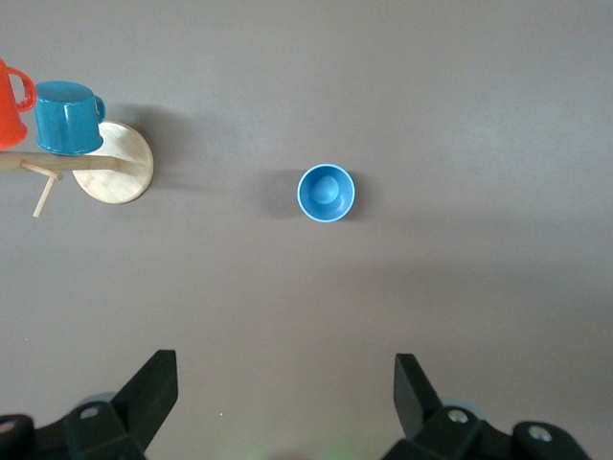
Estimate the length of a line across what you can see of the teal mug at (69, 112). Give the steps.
Physical size ≈ 9.0 cm
Endpoints: (69, 81), (69, 154)
Apparent size = 154 - 81 = 73 px
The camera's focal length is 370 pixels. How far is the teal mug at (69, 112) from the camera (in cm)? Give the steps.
Depth = focal length · physical size / apparent size = 370 · 9.0 / 73 = 45.6 cm
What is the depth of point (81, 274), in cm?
63.9
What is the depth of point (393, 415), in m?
0.684
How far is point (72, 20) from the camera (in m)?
0.566
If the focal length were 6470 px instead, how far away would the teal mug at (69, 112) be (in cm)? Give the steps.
Depth = focal length · physical size / apparent size = 6470 · 9.0 / 73 = 797.7 cm
